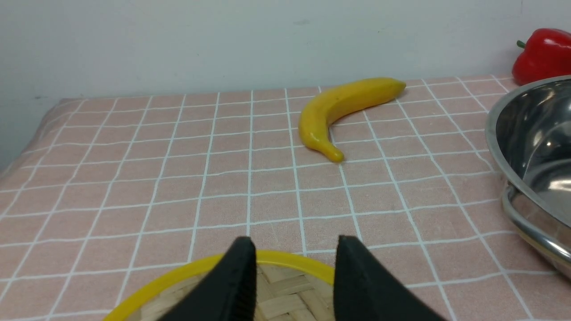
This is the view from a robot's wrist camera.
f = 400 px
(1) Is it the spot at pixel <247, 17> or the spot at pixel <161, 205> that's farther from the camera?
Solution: spot at pixel <247, 17>
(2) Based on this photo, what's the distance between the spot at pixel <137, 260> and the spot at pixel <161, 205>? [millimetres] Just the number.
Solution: 63
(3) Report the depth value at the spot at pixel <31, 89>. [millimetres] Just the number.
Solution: 543
